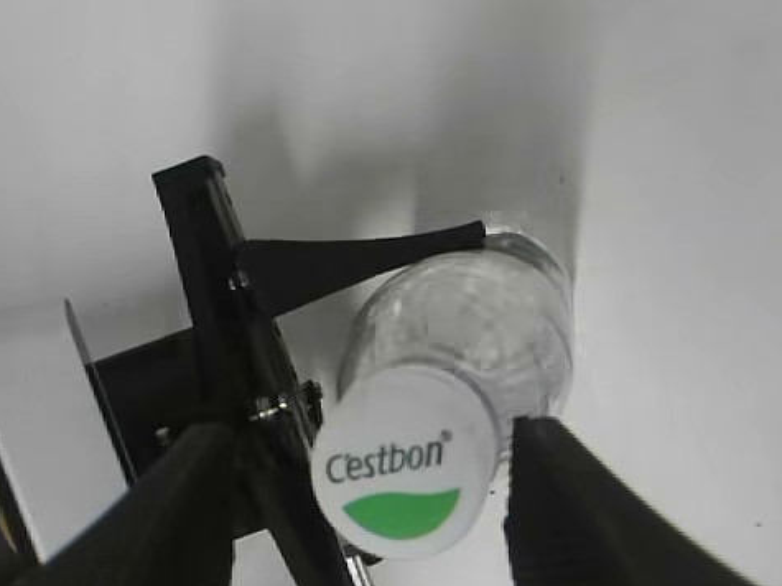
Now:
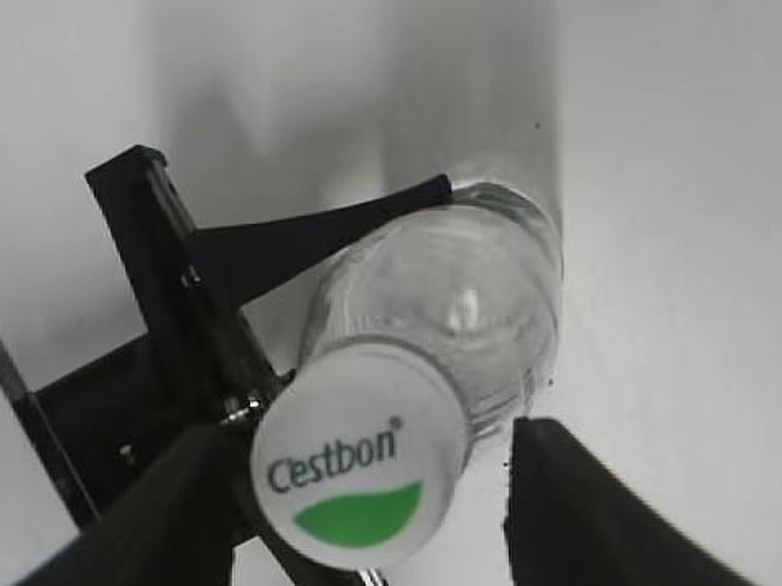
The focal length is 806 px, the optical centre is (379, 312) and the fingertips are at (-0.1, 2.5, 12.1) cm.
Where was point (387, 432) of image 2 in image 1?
[437, 442]
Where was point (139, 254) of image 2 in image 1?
[192, 255]
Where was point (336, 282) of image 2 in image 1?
[382, 306]
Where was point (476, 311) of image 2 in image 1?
[506, 347]
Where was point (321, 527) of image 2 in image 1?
[366, 517]
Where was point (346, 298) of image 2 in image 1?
[393, 322]
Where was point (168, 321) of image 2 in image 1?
[212, 320]
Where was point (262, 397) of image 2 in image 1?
[291, 400]
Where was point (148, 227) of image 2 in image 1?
[202, 232]
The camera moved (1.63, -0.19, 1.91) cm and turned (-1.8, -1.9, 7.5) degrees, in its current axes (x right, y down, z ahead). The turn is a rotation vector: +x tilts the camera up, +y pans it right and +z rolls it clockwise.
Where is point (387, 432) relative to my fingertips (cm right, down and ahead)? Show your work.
In image 1: (437, 442)
Lens distortion: small
Without the rotation = (437, 442) rotated by (1.8, 1.9, -7.5) degrees = (478, 406)
Parallax in x = 478 − 387 = 91 px
Pixels from centre = 478 − 379 = 99 px
Depth = (focal length × move right − pixels from centre × move ahead) ÷ parallax = (806 × 1.63 − 99 × 1.91) ÷ 91 = (1313.78 − 189.09) ÷ 91 = 1124.69 ÷ 91 = 12.4 cm
Right of the camera = (x − centre x) × depth ÷ focal length = (387 − 379) × 12.4 ÷ 806 = 0.1 cm
Down from the camera = (y − centre y) × depth ÷ focal length = (432 − 312) × 12.4 ÷ 806 = 1.8 cm
From the fingertips = (right, down, depth) − fingertips = (0.1, 1.8, 12.4) − (-0.1, 2.5, 12.1) = (0.2, -0.7, 0.3) cm
Would closing now pinch that exact spot? yes
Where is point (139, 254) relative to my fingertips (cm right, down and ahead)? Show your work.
In image 1: (192, 255)
Lens distortion: small
Without the rotation = (192, 255) rotated by (1.8, 1.9, -7.5) degrees = (212, 253)
Parallax in x = 212 − 139 = 73 px
Pixels from centre = 212 − 379 = -167 px
Depth = (focal length × move right − pixels from centre × move ahead) ÷ parallax = (806 × 1.63 − (-167) × 1.91) ÷ 73 = (1313.78 − (-318.97)) ÷ 73 = 1632.75 ÷ 73 = 22.4 cm
Right of the camera = (x − centre x) × depth ÷ focal length = (139 − 379) × 22.4 ÷ 806 = -6.7 cm
Down from the camera = (y − centre y) × depth ÷ focal length = (254 − 312) × 22.4 ÷ 806 = -1.6 cm
From the fingertips = (right, down, depth) − fingertips = (-6.7, -1.6, 22.4) − (-0.1, 2.5, 12.1) = (-6.6, -4.1, 10.3) cm
Would closing now pinch that exact spot? no
